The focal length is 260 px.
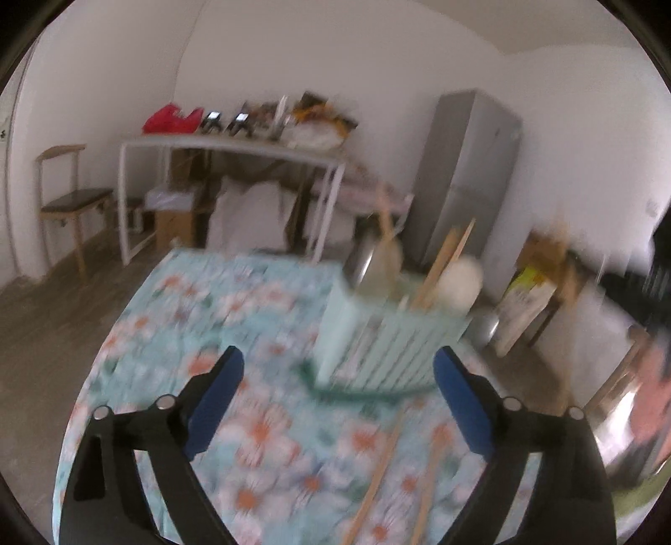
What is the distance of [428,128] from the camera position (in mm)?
2027

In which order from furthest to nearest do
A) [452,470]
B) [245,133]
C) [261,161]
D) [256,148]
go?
1. [261,161]
2. [245,133]
3. [256,148]
4. [452,470]

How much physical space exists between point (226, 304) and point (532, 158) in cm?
239.9

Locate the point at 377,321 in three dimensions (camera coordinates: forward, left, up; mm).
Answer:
(218, -35, -33)

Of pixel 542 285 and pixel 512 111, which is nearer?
pixel 542 285

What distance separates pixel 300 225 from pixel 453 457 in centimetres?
181.5

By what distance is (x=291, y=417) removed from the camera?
23.3 centimetres

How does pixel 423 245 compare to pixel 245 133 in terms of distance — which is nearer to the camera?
pixel 245 133

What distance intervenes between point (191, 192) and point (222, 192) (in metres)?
0.199

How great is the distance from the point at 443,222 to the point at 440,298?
1.874m

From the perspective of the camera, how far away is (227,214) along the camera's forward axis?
1.389 m

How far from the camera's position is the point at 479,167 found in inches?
67.07

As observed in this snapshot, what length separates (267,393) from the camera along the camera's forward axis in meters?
0.249

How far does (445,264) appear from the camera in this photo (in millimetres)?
272

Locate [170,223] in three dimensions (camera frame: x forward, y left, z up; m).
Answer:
(1.175, 0.904, 0.322)

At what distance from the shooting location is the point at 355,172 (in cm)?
205.5

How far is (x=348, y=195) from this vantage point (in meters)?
1.935
